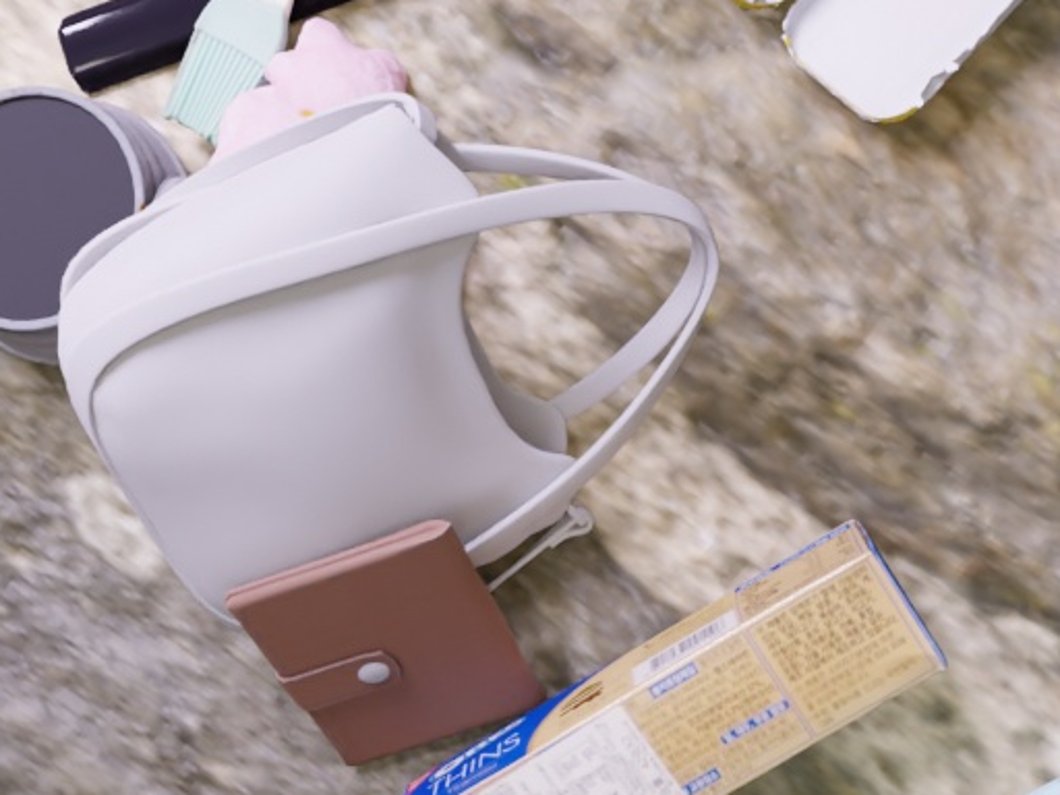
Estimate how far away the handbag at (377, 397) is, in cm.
68.2
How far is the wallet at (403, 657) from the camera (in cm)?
70.8
